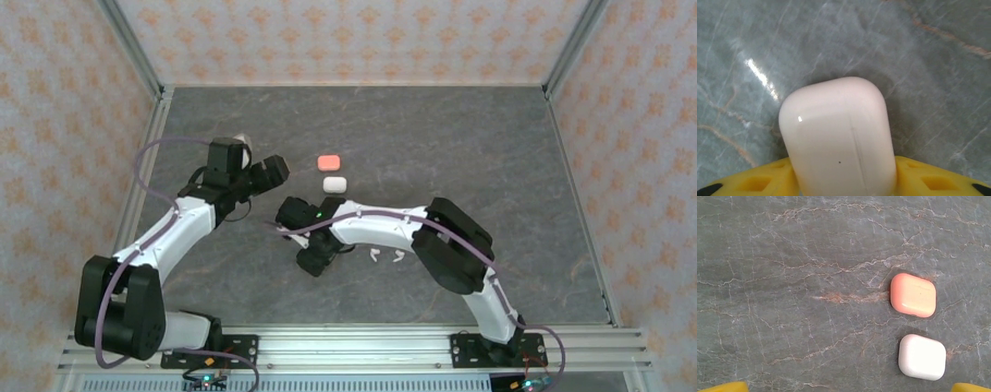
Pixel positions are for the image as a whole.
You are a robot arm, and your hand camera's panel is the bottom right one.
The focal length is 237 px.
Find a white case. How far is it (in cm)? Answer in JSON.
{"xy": [922, 357], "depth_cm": 24.8}
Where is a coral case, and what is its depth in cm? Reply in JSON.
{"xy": [913, 294], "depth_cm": 25.9}
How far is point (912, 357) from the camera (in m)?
0.243
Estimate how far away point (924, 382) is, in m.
0.268
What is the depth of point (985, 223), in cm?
39.7
